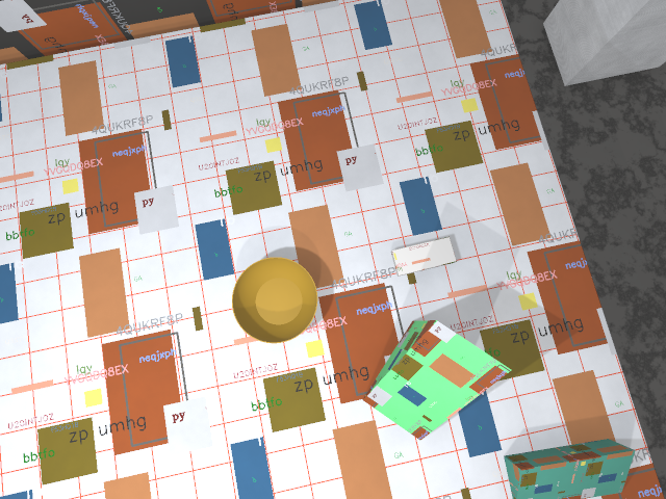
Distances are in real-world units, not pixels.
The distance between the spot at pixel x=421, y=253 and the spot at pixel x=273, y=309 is 23.5cm.
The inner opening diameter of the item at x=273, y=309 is 11.6cm.
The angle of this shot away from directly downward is 10 deg.
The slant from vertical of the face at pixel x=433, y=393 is 43 deg.
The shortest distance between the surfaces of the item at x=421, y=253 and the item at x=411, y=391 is 6.8cm.
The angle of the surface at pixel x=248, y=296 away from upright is 37 deg.
